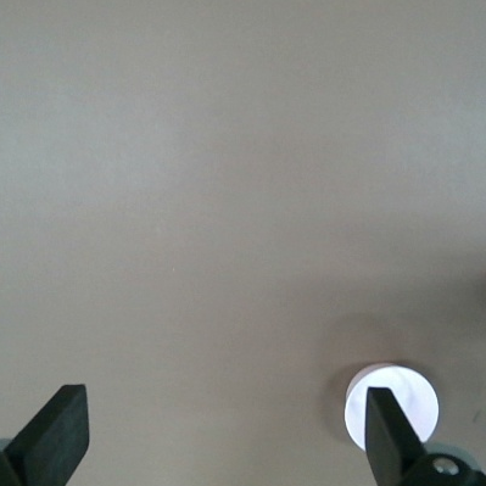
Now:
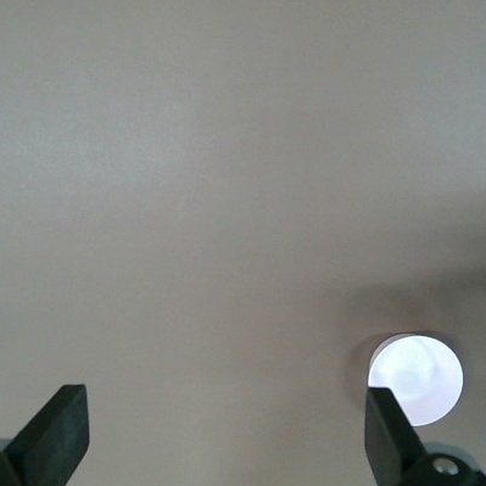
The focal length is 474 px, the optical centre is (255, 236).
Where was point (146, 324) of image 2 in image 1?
[122, 350]
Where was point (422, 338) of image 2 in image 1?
[399, 368]
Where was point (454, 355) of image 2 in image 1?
[430, 385]
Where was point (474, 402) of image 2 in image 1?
[449, 431]
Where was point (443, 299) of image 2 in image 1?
[421, 329]
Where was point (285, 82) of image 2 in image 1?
[270, 109]
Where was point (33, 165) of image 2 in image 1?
[8, 184]
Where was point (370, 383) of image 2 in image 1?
[347, 410]
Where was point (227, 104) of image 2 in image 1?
[211, 129]
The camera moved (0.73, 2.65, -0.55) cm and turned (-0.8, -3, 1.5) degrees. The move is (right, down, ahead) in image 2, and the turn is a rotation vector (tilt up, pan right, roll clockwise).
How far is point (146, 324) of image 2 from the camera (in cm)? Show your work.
In image 1: (122, 350)
Lens distortion: small
Without the rotation = (122, 350) rotated by (0.8, 3, -1.5) degrees = (152, 345)
Parallax in y = 345 - 324 = 21 px
Pixels from centre = 345 - 236 = 109 px
Depth = (focal length × move down - pixels from centre × move ahead) / parallax = (474 × 2.65 - 109 × (-0.55)) / 21 = (1256.1 - (-59.95)) / 21 = 1316.05 / 21 = 62.7 cm
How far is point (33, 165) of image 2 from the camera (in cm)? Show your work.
In image 1: (8, 184)
Lens distortion: small
Without the rotation = (8, 184) rotated by (0.8, 3, -1.5) degrees = (37, 185)
Parallax in y = 185 - 165 = 20 px
Pixels from centre = 185 - 236 = -51 px
Depth = (focal length × move down - pixels from centre × move ahead) / parallax = (474 × 2.65 - (-51) × (-0.55)) / 20 = (1256.1 - 28.05) / 20 = 1228.05 / 20 = 61.4 cm
